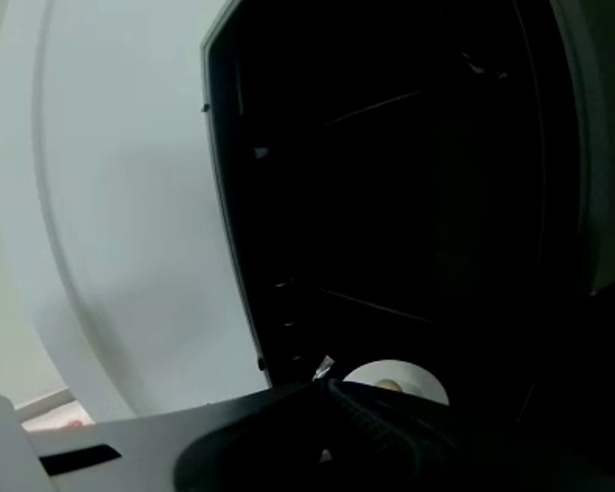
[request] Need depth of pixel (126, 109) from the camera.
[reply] 363 mm
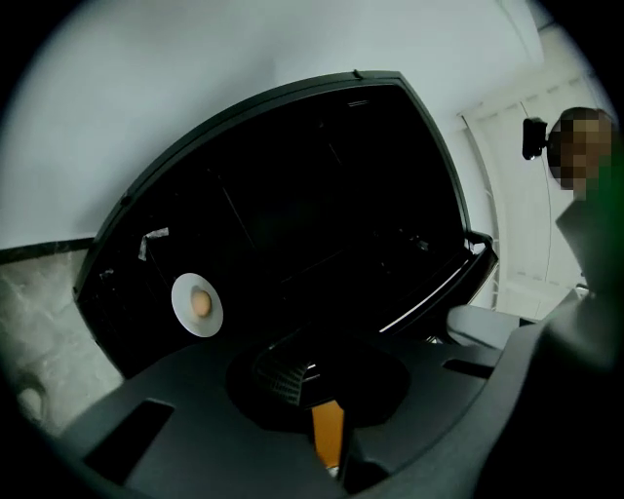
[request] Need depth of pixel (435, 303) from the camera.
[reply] 169 mm
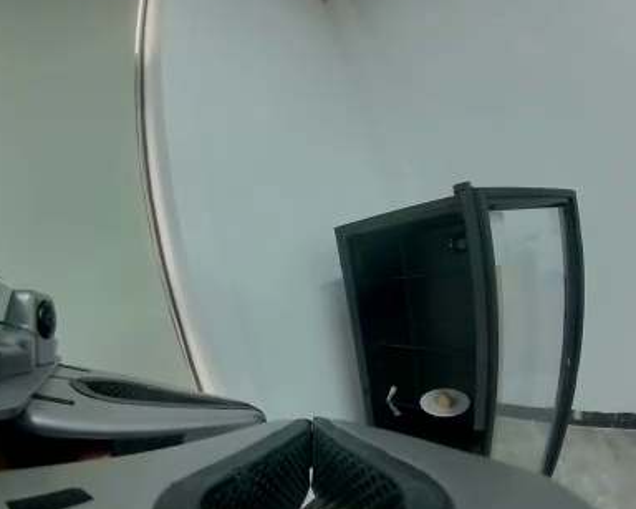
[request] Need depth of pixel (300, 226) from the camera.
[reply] 875 mm
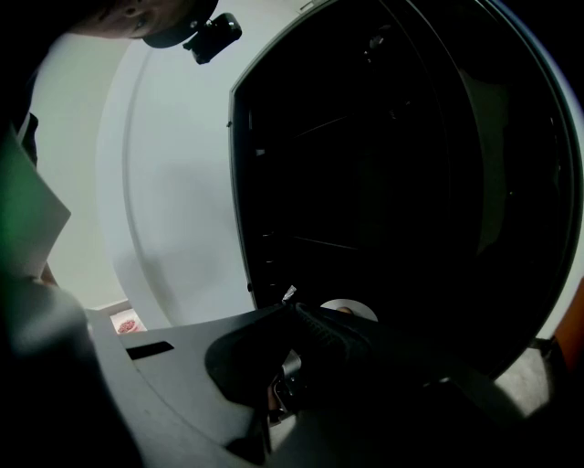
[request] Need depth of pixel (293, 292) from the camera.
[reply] 426 mm
